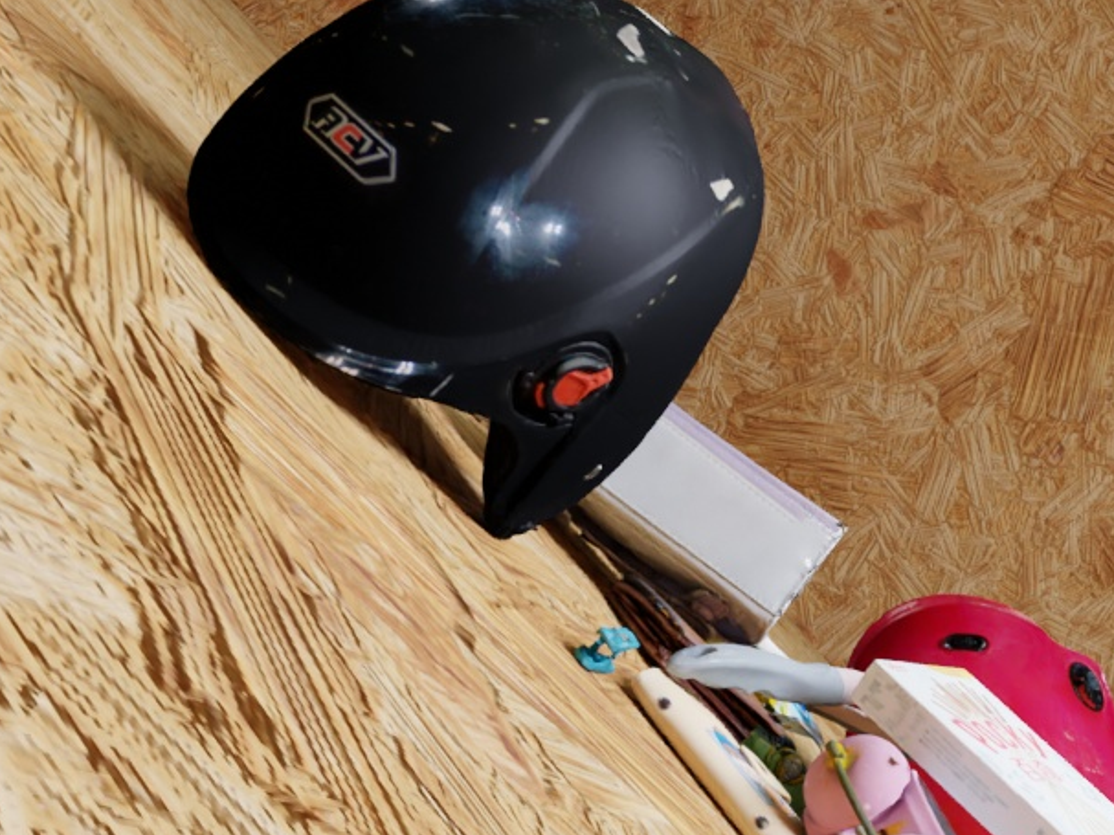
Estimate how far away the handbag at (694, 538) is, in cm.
105.5
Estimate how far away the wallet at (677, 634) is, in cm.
101.0
